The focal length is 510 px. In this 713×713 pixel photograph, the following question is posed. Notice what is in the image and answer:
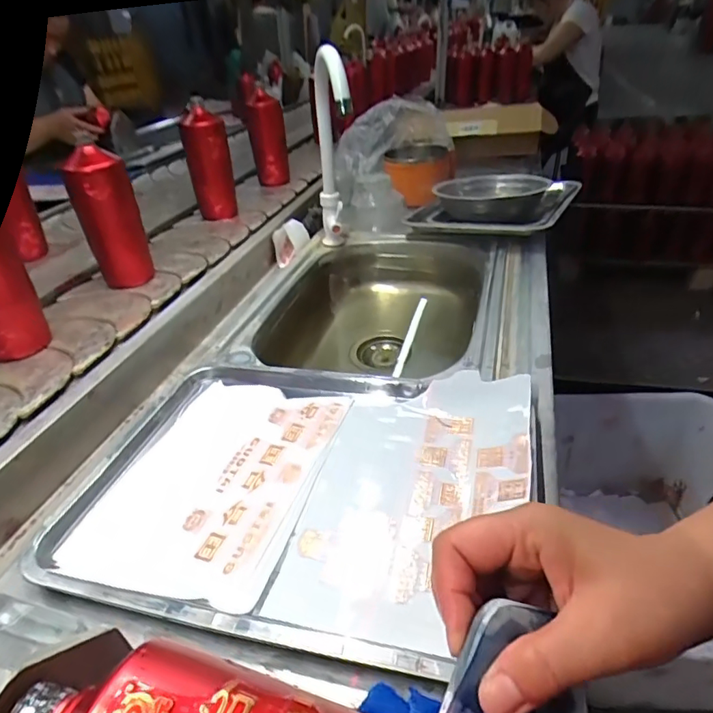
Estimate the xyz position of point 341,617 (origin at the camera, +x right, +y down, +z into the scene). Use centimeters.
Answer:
(-1.0, 17.3, 33.6)

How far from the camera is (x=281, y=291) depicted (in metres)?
0.76

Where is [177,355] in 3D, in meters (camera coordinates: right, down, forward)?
(-0.239, -0.001, 0.675)

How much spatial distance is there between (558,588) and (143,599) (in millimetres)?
276

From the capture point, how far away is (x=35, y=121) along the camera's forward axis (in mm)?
1411

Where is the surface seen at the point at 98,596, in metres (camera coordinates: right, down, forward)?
(-0.180, 0.168, 0.353)

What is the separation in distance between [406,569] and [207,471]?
0.679 ft

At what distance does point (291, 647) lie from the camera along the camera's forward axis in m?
0.31

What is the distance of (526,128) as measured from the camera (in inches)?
46.20

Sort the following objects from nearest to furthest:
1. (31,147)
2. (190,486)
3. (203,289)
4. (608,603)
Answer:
(608,603)
(190,486)
(203,289)
(31,147)

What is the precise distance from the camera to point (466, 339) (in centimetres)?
79.5

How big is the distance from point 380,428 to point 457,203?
19.44 inches

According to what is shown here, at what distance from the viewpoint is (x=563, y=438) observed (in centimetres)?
119.7

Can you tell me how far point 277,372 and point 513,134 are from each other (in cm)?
93.3

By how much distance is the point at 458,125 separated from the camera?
1202 millimetres

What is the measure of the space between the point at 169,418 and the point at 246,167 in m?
0.84

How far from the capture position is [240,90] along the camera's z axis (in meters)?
1.74

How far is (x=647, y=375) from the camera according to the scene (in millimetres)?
1423

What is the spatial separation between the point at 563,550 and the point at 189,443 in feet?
1.27

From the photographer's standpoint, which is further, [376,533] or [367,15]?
[367,15]

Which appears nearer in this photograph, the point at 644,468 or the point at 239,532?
the point at 239,532

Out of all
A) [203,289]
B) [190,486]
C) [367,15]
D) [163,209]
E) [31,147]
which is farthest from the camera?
[367,15]

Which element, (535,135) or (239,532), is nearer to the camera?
(239,532)
